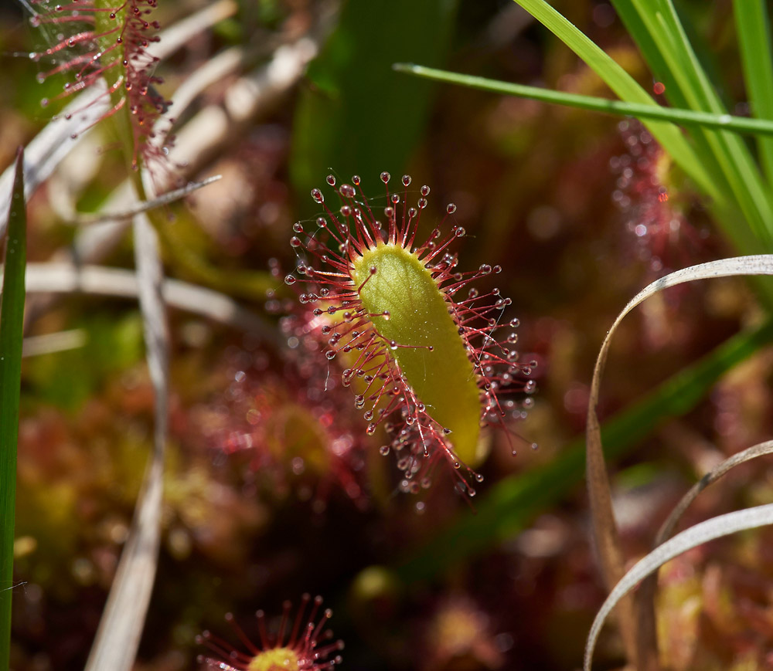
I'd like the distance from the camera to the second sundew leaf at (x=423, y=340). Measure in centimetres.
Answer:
7.4
